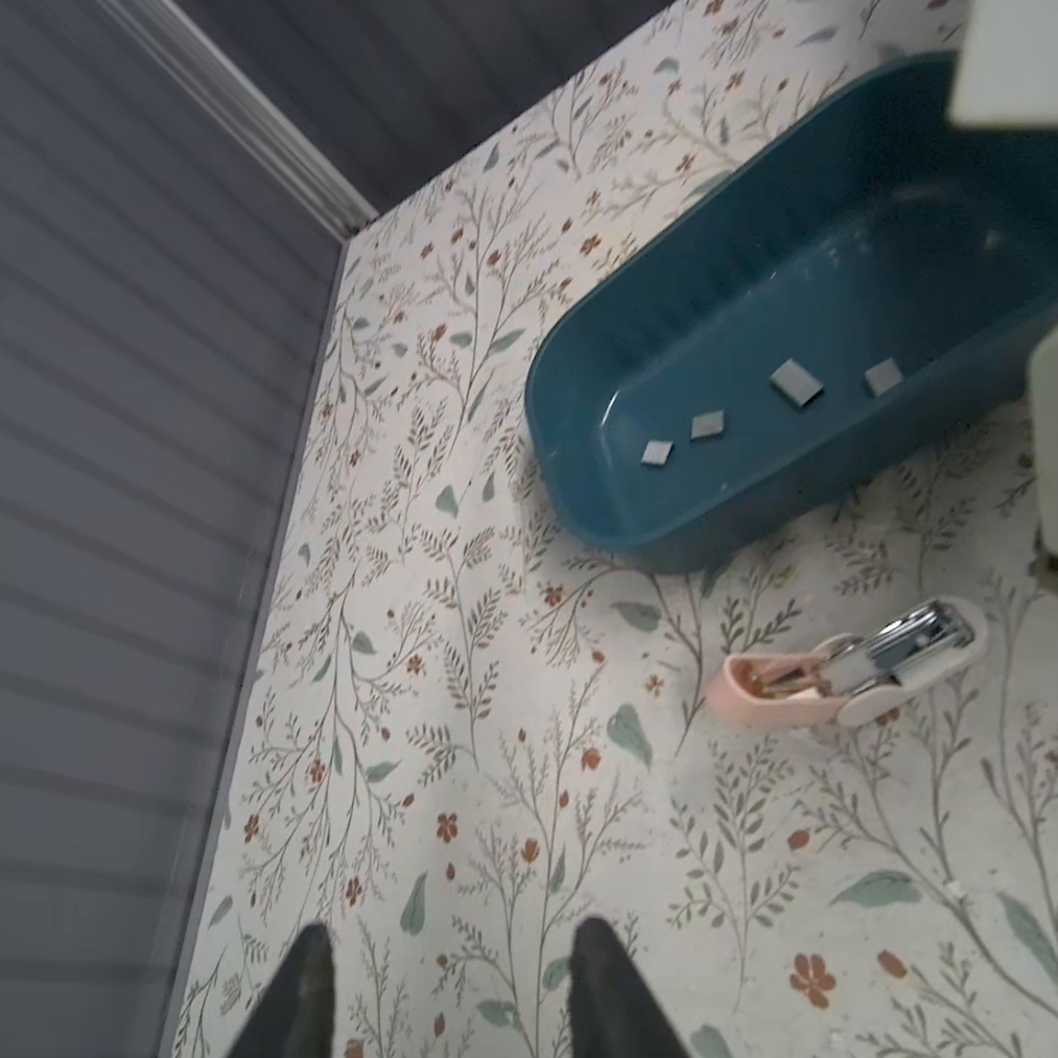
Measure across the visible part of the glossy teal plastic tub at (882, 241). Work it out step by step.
Real size ≈ 16.7 cm
Edge pixels: (707, 196), (910, 453)
Size in the image = sqrt((910 - 707)^2 + (453 - 196)^2) = 328 px
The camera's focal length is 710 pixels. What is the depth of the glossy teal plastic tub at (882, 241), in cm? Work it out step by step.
Distance from the camera = focal length * real size / size in the image = 710 * 16.7 / 328 = 36.1 cm
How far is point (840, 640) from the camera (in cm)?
29.2
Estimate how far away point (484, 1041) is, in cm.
35.2
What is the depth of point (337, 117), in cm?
77.1
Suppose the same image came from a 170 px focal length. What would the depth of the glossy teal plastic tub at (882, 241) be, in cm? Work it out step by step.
Distance from the camera = focal length * real size / size in the image = 170 * 16.7 / 328 = 8.7 cm
